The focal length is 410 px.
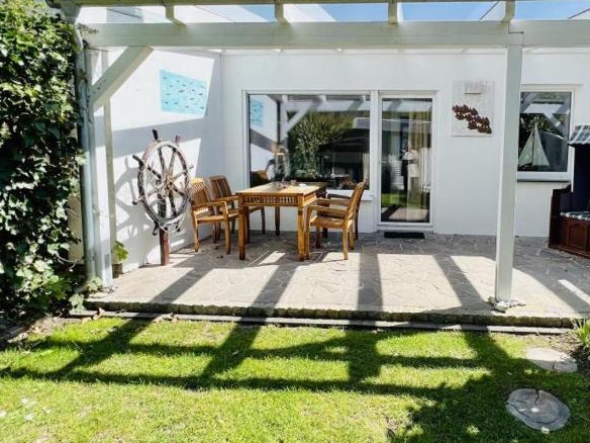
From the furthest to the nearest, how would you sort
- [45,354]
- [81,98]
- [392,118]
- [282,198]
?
[392,118]
[282,198]
[81,98]
[45,354]

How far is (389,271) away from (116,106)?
3.79m

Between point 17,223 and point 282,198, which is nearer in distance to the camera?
point 17,223

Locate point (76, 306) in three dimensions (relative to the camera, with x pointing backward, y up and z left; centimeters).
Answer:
(-474, -80, 205)

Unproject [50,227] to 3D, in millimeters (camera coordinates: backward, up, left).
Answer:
(-4514, -11, 2208)

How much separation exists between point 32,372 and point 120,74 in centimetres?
274

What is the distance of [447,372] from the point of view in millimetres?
3059

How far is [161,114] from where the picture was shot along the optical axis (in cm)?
615

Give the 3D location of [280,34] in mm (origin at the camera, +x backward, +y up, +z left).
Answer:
(-3957, 1806, 99)

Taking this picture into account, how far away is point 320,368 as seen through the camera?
329cm

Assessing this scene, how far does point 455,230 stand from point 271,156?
3.60 meters

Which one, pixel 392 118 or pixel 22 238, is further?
pixel 392 118

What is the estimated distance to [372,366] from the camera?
3.25 m

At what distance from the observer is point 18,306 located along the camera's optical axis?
4.47 m

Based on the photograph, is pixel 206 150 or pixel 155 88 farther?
pixel 206 150

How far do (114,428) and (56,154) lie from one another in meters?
2.74

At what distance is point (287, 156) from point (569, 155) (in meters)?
5.07

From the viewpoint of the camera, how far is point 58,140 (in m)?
4.45

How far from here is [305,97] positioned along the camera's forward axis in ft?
24.1

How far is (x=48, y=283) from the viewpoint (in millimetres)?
4475

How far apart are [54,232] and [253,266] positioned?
2.11 m

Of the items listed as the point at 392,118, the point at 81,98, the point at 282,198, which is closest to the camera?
the point at 81,98

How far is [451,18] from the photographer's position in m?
3.60
